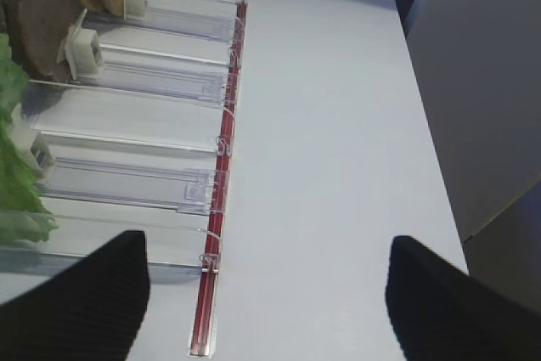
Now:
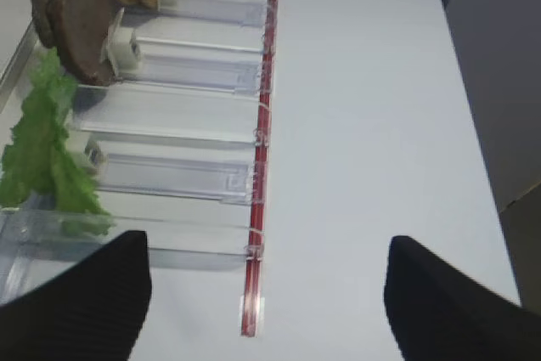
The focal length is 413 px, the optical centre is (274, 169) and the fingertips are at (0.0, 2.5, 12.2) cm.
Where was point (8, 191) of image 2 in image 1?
out of view
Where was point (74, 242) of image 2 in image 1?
[9, 251]
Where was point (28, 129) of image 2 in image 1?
out of view
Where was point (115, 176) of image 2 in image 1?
[62, 181]
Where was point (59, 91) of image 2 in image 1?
[6, 77]
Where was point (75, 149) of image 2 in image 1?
[20, 146]
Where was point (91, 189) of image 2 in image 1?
[32, 183]
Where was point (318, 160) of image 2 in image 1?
[281, 171]
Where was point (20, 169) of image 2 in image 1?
out of view
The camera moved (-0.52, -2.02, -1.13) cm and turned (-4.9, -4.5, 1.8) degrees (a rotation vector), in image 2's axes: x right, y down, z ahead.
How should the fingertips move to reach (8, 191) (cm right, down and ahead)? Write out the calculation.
Match in image 1: out of view, so can't triangulate
Estimated depth ≈ 25.9 cm
Right of the camera ≈ -16.4 cm
Down from the camera ≈ 1.4 cm
From the fingertips = (right, down, depth) - fingertips = (-16.4, 1.4, 25.9) - (0.0, 2.5, 12.2) = (-16.4, -1.1, 13.7) cm
If I closed now, would that point be between the fingertips? no
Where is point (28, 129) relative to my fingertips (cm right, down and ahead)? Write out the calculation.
Match in image 1: out of view, so can't triangulate
Estimated depth ≈ 26.1 cm
Right of the camera = (x - centre x) × depth / focal length = (28 - 274) × 26.1 / 413 = -15.5 cm
Down from the camera = (y - centre y) × depth / focal length = (129 - 169) × 26.1 / 413 = -2.5 cm
From the fingertips = (right, down, depth) - fingertips = (-15.5, -2.5, 26.1) - (0.0, 2.5, 12.2) = (-15.5, -5.0, 13.9) cm
If I closed now, would that point be between the fingertips? no
